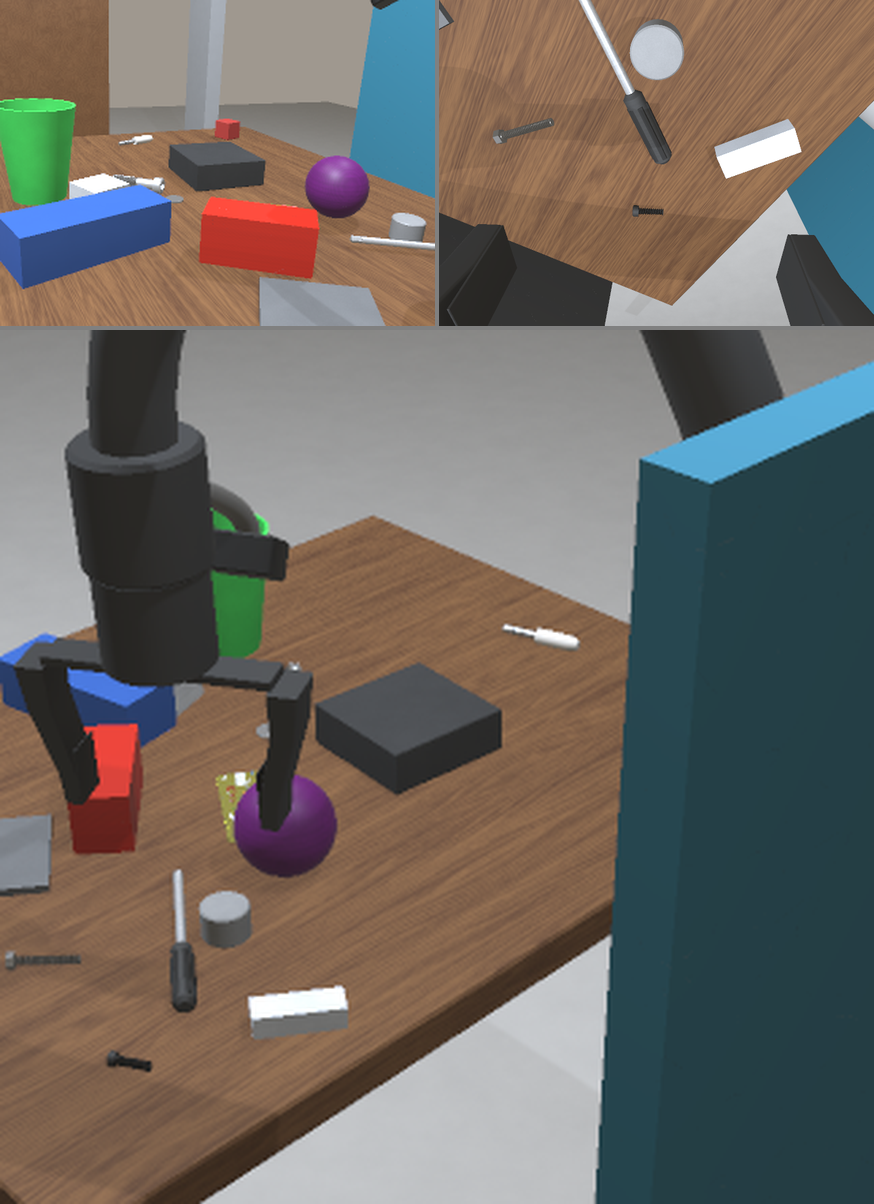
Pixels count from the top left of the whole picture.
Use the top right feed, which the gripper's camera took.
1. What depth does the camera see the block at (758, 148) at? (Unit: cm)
23.1 centimeters
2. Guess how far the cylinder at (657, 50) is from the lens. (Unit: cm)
19.3 centimeters
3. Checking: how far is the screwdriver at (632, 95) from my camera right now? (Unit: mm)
218 millimeters
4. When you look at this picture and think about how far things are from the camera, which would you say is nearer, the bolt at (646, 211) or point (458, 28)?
point (458, 28)
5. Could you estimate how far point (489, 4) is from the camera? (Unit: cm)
20.5 centimeters
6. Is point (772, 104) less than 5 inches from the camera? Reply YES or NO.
NO
